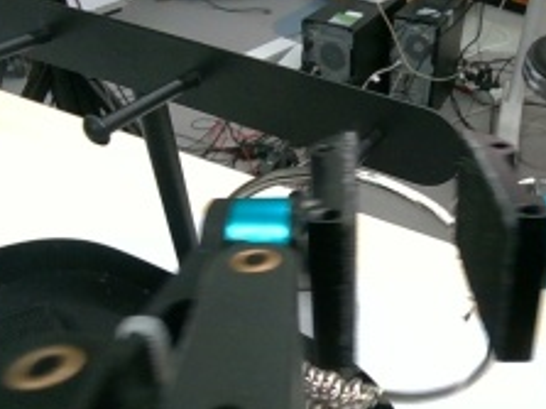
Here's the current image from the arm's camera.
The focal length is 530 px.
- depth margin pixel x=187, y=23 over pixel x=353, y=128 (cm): 221.0
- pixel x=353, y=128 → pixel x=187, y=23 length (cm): 236.5
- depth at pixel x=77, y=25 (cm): 19.9
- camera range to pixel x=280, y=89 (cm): 16.3
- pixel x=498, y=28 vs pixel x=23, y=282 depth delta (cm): 172.5
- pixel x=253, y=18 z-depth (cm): 239.2
